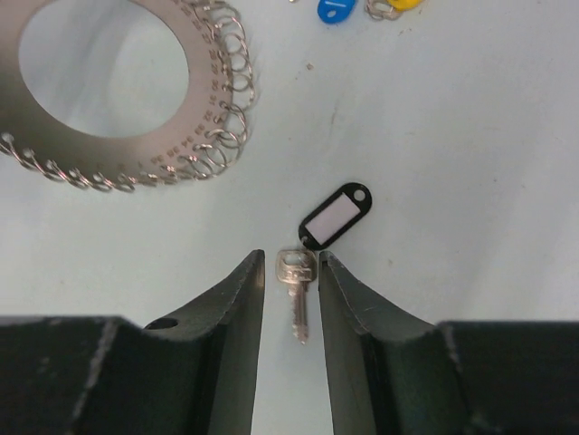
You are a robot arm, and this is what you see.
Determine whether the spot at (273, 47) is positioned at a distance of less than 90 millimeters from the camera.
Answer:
no
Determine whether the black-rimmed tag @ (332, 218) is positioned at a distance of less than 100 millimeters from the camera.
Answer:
no
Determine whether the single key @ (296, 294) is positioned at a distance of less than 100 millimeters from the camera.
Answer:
no
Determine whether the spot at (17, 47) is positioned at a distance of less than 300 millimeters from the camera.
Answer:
yes
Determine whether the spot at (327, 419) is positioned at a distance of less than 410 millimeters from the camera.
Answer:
yes
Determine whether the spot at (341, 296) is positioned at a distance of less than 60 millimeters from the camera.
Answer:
no
